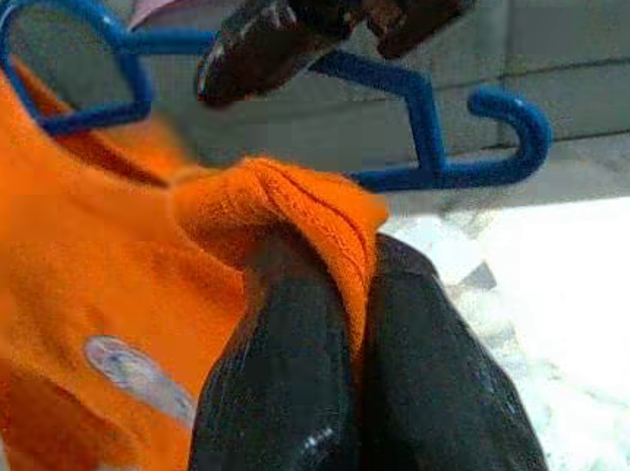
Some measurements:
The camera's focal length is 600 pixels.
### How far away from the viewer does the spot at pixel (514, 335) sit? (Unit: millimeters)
Roughly 895 millimeters.

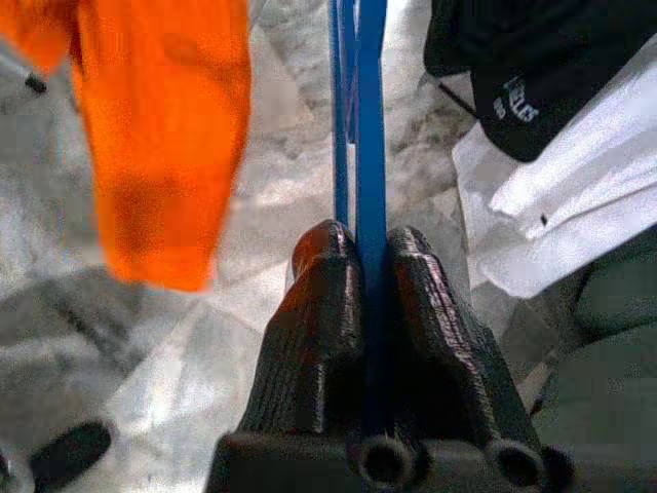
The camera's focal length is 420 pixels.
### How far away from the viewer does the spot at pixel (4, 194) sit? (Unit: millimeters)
Roughly 740 millimeters.

